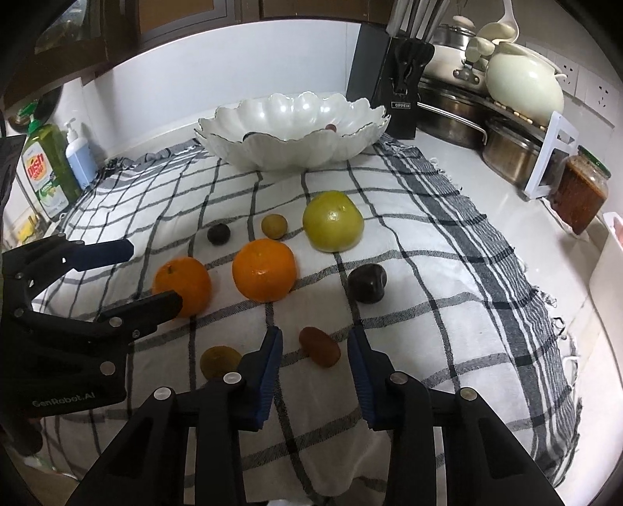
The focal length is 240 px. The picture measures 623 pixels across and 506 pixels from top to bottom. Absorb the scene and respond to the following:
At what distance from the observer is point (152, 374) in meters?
0.13

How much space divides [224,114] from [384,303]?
394 mm

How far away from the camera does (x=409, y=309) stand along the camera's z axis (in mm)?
161

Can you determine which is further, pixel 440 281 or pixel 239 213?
pixel 239 213

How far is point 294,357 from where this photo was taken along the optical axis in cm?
14.2

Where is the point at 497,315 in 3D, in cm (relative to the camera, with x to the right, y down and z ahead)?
(14.9, 3.9, 15.2)

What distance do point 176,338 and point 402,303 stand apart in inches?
6.53

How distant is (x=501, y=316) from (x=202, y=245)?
10.72 inches

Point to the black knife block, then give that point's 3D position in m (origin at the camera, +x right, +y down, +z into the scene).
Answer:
[401,104], at (0.151, -0.286, 0.330)

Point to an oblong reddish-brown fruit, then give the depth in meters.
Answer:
[319, 346], 0.136 meters

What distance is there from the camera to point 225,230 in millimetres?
207

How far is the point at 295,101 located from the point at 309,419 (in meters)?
0.49

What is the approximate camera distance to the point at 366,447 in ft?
0.34

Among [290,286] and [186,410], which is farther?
[290,286]

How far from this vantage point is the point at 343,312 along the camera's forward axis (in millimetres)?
162

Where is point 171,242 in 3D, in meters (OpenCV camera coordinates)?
(-0.146, -0.026, 0.213)

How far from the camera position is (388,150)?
0.34 m

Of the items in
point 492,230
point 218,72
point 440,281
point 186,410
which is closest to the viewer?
point 186,410

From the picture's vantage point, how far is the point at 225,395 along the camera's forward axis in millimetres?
68
